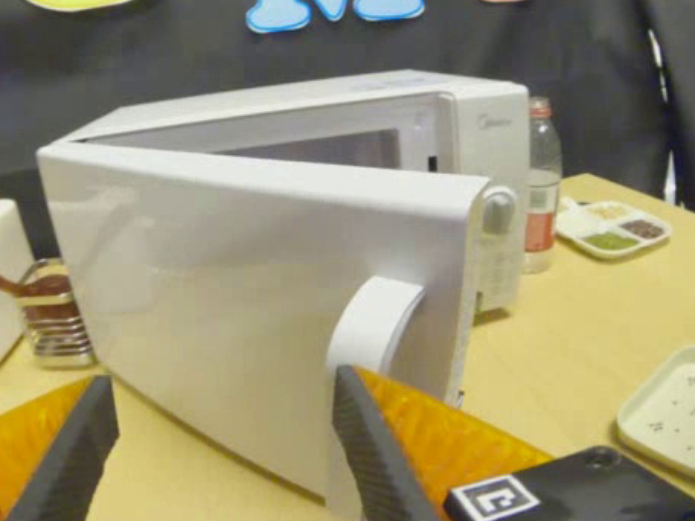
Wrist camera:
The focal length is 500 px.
Please compute the straight-line distance between the spot at column 310, row 6 and the spot at column 206, row 81. Use cm.
23.6cm
How distant is the spot at column 52, row 436 from the spot at column 557, row 0? Use cm.
115.3cm
Between the spot at column 11, row 101 and the spot at column 148, row 392, what's the distance? Use cm.
56.4cm
Guess how far the spot at column 557, row 0 is from the lens. Use cm.
86.4cm
Which is farther from the spot the photo was taken from, the spot at column 52, row 436 or the spot at column 11, row 101?
The spot at column 11, row 101
Find the distance between the spot at column 476, row 387 and the camera. Use cm.
42.2cm
camera to the spot at column 310, row 6 distance pls
Use cm.
71.9cm
Which is further off, the spot at column 206, row 81 or the spot at column 148, row 392?
The spot at column 206, row 81
